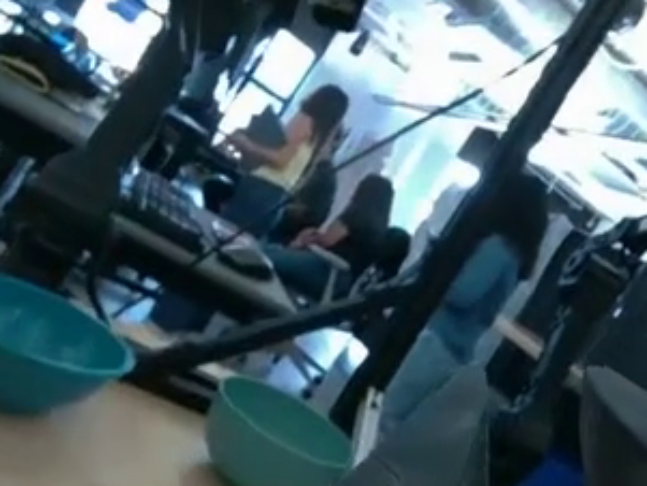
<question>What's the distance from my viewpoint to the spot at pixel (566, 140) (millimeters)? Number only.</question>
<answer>5174</answer>
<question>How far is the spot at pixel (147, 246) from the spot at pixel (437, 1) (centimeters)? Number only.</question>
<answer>452.3</answer>
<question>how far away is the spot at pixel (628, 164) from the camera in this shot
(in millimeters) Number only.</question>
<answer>4994</answer>
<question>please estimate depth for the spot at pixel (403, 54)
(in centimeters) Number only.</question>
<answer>520.5</answer>
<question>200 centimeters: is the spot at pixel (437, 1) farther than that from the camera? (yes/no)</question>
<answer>yes</answer>
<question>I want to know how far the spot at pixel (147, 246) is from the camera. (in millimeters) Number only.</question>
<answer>1138</answer>
